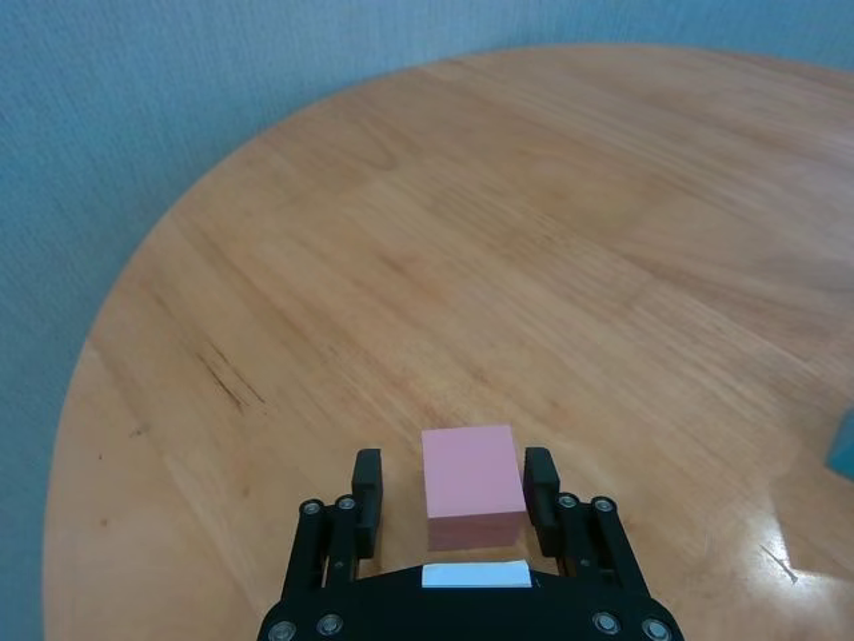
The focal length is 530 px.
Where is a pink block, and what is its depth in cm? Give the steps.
Location: (475, 501)
Edge pixels: (470, 428), (478, 547)
Apparent size = √((478 - 470)² + (547 - 428)²) = 119 px
Real size ≈ 3.9 cm
Depth = focal length × real size / apparent size = 530 × 3.9 / 119 = 17.4 cm
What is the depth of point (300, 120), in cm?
37.6
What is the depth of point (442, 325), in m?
0.245
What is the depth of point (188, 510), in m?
0.189
